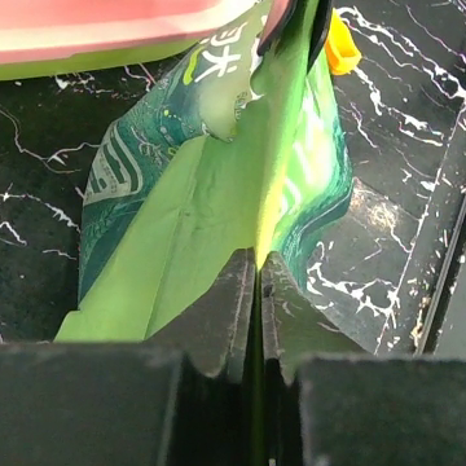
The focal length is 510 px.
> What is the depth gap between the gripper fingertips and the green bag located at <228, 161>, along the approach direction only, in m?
roughly 0.044 metres
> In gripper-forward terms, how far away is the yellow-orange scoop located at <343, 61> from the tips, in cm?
roughly 24.4 centimetres
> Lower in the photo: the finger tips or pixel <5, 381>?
pixel <5, 381>
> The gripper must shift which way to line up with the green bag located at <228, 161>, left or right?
left
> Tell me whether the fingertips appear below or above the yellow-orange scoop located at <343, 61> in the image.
below
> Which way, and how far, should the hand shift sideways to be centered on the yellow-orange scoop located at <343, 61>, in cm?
right 6.1 centimetres
